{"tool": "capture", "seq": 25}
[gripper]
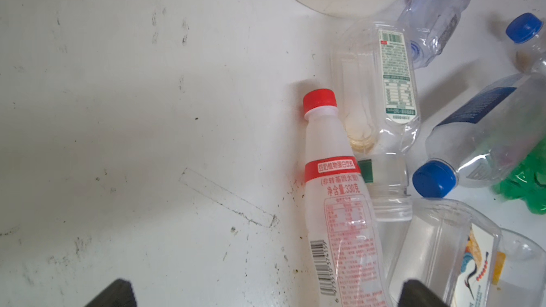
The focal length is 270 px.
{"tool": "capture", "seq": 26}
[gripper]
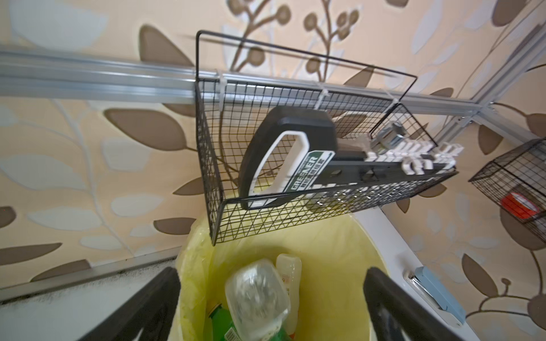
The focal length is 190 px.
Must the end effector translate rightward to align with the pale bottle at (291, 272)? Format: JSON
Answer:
{"value": true}
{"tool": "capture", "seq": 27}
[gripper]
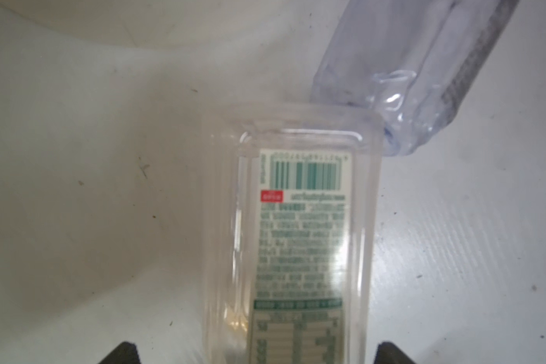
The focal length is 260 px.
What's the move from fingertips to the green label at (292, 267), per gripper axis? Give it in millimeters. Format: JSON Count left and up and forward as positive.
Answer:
{"left_mm": -10, "up_mm": 41, "forward_mm": -4}
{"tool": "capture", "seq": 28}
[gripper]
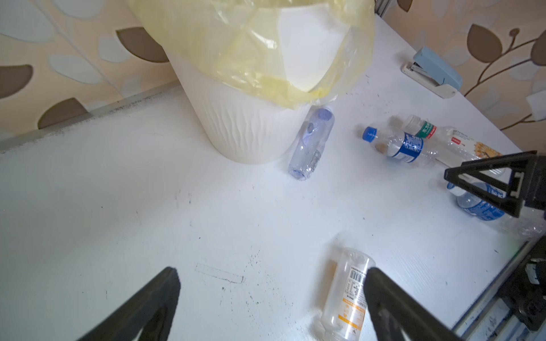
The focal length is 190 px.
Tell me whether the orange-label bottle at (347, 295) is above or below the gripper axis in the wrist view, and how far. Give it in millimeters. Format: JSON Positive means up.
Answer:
{"up_mm": -202}
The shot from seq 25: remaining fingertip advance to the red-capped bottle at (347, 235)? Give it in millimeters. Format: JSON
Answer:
{"value_mm": 80}
